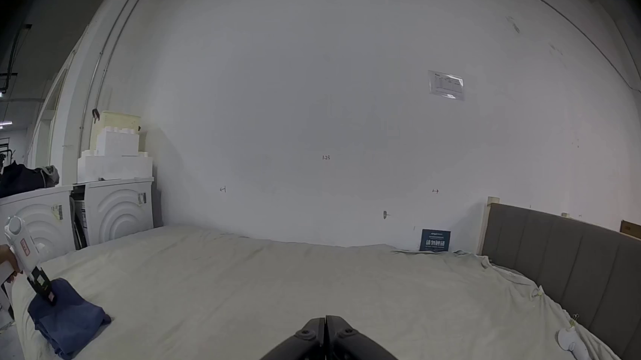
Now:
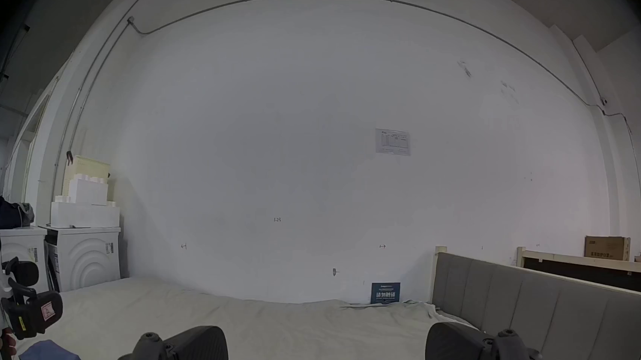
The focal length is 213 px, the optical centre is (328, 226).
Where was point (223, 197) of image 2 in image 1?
[267, 135]
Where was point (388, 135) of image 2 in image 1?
[441, 78]
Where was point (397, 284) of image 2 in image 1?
[447, 233]
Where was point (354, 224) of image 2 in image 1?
[407, 165]
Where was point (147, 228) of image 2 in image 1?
[182, 175]
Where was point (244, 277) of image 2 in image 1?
[288, 219]
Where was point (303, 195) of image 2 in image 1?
[354, 133]
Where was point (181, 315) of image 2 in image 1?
[222, 256]
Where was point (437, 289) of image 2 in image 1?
[488, 241]
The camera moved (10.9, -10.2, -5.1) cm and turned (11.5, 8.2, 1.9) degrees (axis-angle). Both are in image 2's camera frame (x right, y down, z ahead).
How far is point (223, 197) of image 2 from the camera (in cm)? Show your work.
Same point in image 1: (267, 135)
Lens distortion: too large to triangulate
Depth ≈ 119.9 cm
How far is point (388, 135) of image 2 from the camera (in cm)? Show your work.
Same point in image 1: (441, 78)
Lens distortion: too large to triangulate
Depth ≈ 121.6 cm
